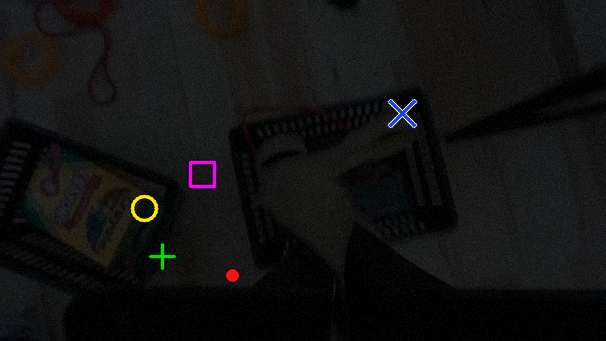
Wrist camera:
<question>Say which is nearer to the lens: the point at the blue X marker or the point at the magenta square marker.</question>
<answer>the point at the blue X marker</answer>
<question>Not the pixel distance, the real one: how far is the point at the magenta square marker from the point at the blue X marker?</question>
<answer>around 189 mm</answer>
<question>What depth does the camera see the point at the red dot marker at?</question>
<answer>around 285 mm</answer>
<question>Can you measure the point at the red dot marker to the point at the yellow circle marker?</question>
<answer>around 98 mm</answer>
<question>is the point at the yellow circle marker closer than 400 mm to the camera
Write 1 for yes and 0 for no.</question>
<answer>1</answer>
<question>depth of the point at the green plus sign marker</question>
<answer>around 286 mm</answer>
